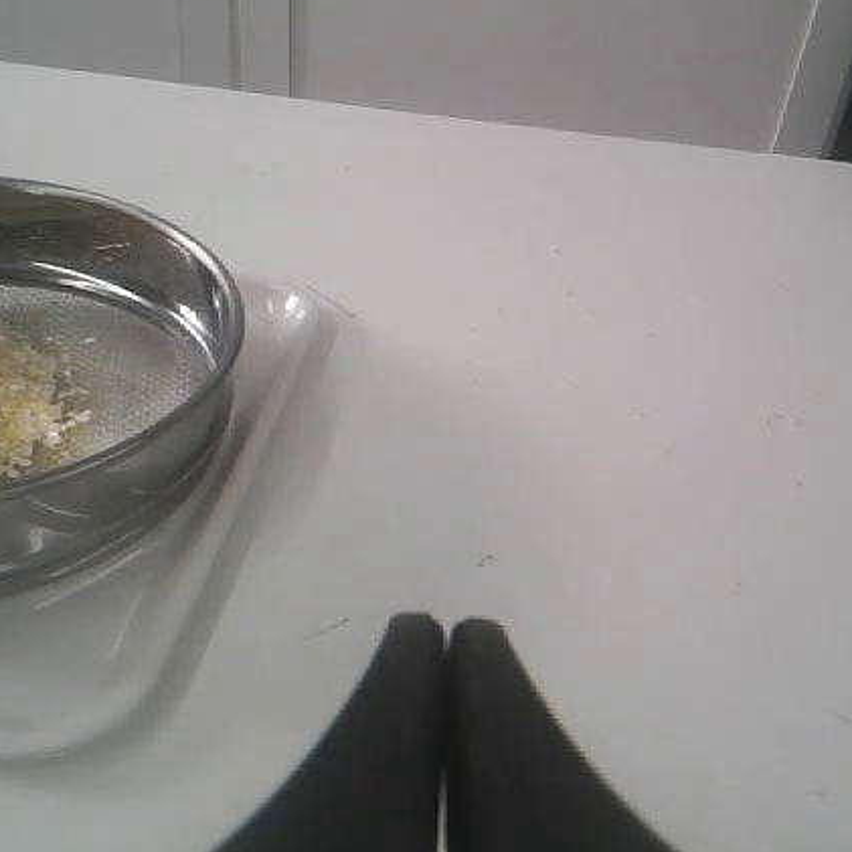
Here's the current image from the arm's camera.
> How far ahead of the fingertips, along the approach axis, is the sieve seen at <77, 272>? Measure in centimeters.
33 cm
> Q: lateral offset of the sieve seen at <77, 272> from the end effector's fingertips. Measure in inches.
Left: 6 in
